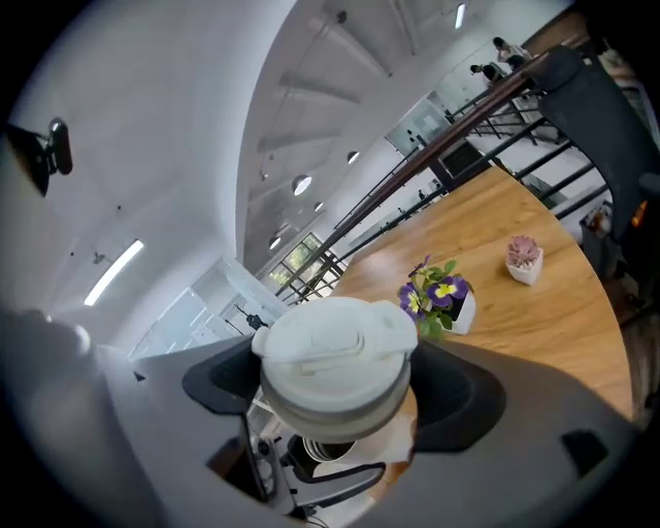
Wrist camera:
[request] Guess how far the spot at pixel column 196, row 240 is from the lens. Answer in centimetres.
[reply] About 243.9 centimetres.
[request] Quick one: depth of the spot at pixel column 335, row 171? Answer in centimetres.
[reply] Depth: 544.1 centimetres.
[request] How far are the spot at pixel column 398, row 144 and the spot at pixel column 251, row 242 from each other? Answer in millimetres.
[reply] I get 5973 millimetres.
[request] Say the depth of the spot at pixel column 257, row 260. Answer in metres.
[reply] Somewhere near 4.762 metres.
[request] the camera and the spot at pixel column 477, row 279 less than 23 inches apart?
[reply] Yes.
